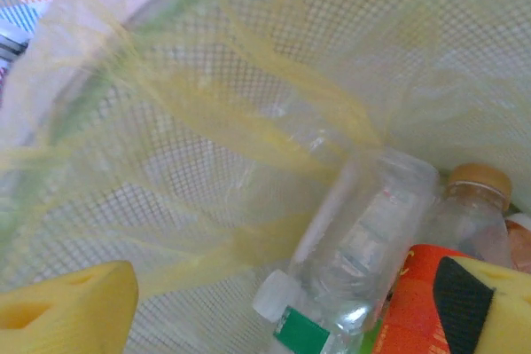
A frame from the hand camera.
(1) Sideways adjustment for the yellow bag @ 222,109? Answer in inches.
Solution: 1.0 in to the left
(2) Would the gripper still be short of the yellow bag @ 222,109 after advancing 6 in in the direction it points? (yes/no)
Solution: No
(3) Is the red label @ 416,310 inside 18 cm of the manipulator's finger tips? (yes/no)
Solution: Yes
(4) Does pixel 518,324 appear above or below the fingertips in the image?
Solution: Below
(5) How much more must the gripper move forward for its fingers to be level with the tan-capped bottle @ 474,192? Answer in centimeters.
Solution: 12.9 cm
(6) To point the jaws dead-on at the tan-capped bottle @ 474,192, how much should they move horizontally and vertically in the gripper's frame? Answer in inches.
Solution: 5.1 in to the right / 2.3 in down
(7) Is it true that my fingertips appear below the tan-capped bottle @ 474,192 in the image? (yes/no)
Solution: Yes
